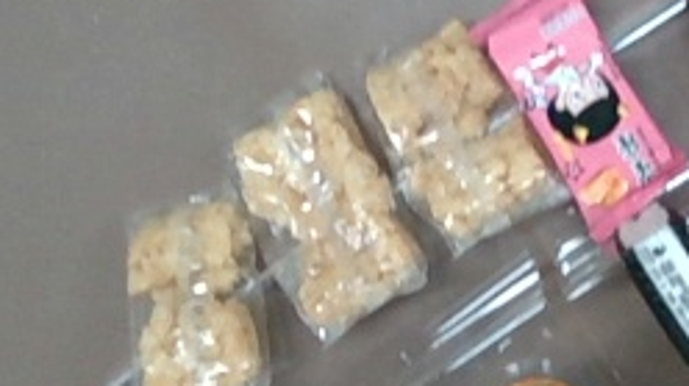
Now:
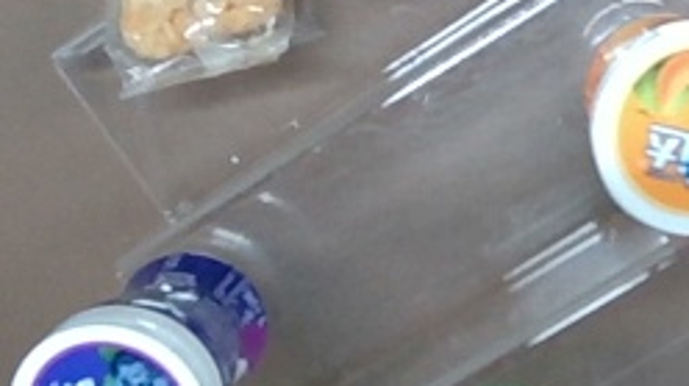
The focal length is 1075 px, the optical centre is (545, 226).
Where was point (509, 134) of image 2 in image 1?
out of view
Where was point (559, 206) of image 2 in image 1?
out of view
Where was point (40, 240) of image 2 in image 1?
out of view
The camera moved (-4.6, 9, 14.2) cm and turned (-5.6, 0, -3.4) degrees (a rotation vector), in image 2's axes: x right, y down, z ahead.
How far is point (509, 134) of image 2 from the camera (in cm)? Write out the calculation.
Match in image 1: out of view, so can't triangulate
Depth ≈ 44.2 cm
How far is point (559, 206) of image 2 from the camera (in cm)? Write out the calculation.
Match in image 1: out of view, so can't triangulate
Depth ≈ 44.8 cm
